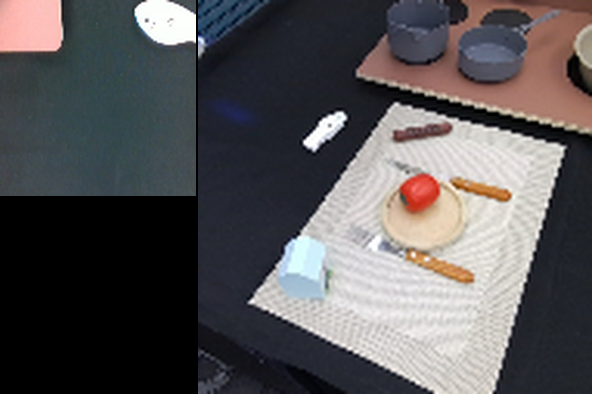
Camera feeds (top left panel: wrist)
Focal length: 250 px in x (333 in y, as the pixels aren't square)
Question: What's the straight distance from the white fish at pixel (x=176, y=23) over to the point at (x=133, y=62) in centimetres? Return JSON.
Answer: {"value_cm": 5.9}

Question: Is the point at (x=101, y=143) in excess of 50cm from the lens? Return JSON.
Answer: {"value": false}

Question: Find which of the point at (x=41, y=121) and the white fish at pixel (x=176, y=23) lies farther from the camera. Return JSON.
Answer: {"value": "point at (x=41, y=121)"}

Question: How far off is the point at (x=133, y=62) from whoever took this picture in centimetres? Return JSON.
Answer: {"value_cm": 30.5}

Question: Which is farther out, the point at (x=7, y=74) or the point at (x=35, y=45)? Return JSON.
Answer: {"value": "point at (x=7, y=74)"}

